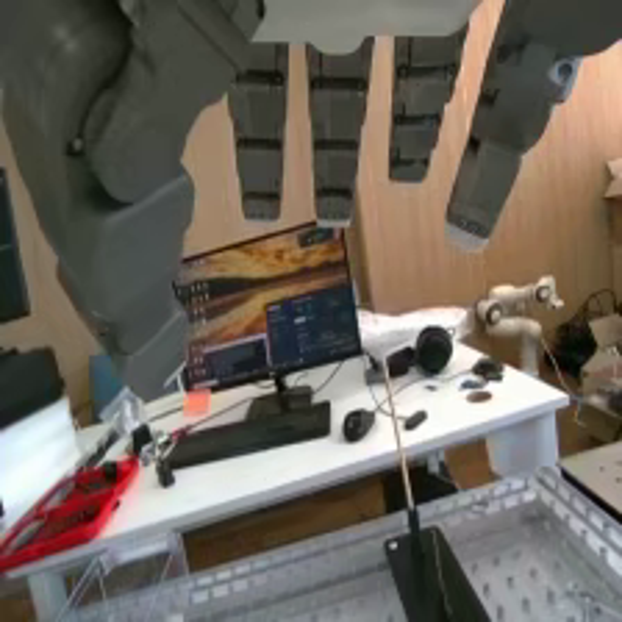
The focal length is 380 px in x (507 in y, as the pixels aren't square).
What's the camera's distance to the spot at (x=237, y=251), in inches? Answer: 45.4 inches.
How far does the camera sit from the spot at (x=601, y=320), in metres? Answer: 2.296 metres.
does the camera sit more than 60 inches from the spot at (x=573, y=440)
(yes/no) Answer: Yes.
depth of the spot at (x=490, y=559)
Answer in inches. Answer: 15.9 inches.
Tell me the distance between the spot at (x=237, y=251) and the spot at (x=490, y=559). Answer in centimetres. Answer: 92.3 centimetres.
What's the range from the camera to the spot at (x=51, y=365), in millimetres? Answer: 1242 millimetres.
